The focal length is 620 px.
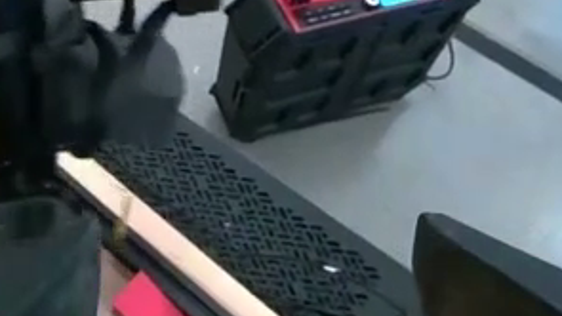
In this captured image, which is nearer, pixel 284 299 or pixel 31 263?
pixel 31 263

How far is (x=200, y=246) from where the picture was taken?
2.441ft

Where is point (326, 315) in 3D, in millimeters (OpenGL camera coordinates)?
(50, -182, -733)

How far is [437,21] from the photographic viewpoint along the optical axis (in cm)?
137.6

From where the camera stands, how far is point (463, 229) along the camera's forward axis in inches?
4.00

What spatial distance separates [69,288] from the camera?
3.28 inches

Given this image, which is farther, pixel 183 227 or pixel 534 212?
pixel 534 212

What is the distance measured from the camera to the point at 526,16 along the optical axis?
1926mm

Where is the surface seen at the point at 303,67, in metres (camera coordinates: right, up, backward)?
(0.044, 0.190, -1.301)

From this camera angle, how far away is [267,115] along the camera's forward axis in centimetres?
140.4

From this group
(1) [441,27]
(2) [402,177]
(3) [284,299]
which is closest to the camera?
(3) [284,299]

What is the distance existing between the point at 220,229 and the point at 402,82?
3.023 feet

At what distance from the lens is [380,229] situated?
147.3 cm

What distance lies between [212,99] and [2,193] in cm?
128.9

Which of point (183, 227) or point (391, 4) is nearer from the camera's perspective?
point (183, 227)

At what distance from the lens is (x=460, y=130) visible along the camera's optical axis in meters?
1.661

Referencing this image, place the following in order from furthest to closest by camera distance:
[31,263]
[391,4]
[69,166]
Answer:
[391,4] > [69,166] > [31,263]

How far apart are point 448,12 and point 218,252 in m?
0.864

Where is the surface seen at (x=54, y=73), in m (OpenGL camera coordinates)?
(-0.095, 0.036, -0.247)

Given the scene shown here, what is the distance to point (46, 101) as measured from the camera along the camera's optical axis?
252 mm

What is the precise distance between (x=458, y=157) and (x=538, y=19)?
23.84 inches

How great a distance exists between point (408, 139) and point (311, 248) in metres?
0.897
